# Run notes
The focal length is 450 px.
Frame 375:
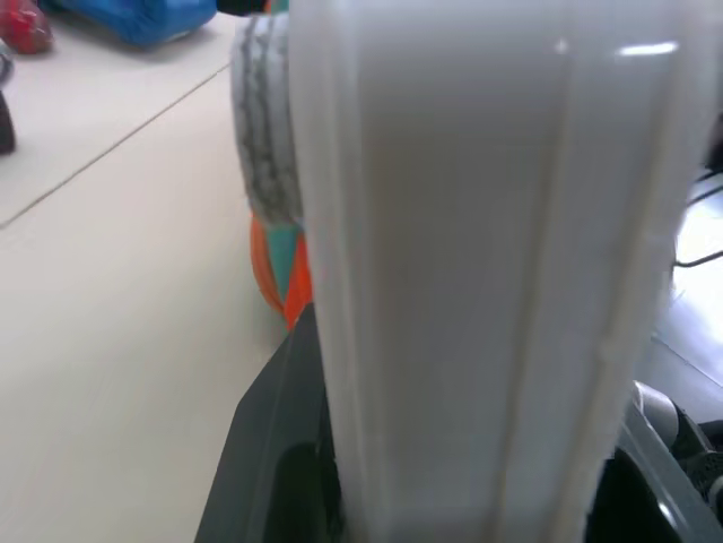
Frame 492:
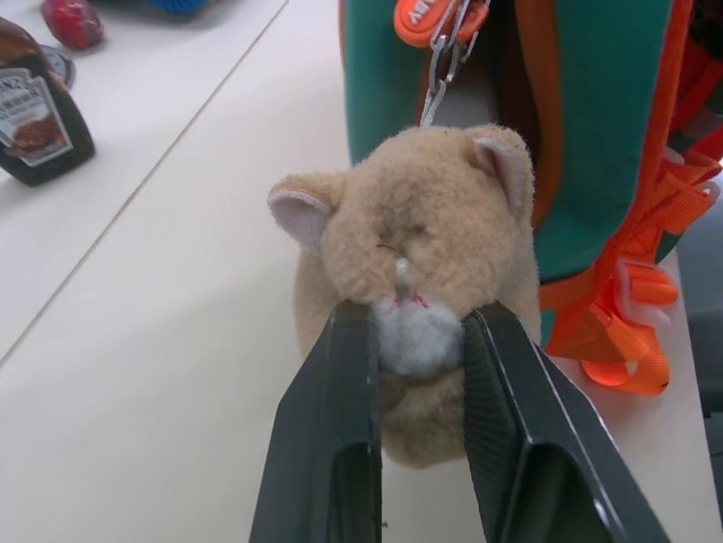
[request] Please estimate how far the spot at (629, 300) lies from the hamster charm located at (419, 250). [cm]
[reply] Approx. 19.6 cm.
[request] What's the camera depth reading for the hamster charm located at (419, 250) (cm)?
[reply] Approx. 8.5 cm.
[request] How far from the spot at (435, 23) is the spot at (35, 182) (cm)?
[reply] Approx. 38.1 cm.
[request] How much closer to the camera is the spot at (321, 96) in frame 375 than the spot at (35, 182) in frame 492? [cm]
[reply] 31.8 cm.
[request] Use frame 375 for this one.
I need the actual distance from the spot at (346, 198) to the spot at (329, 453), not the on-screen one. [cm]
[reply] Approx. 3.5 cm.
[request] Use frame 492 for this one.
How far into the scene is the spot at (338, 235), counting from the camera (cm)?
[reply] Approx. 9.1 cm.
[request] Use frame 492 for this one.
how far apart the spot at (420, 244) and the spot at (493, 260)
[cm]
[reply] Approx. 1.4 cm.
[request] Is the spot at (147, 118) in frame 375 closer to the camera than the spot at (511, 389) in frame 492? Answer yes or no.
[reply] No.
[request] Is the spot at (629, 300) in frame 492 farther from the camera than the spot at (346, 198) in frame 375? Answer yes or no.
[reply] Yes.
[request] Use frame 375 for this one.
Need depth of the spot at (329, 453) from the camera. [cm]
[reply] Approx. 6.1 cm.
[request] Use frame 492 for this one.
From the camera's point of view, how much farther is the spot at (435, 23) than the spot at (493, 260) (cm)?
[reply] Approx. 3.4 cm.
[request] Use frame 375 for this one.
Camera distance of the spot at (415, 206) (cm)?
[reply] Approx. 5.1 cm.
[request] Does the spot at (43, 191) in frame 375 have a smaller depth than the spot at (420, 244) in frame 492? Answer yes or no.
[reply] No.
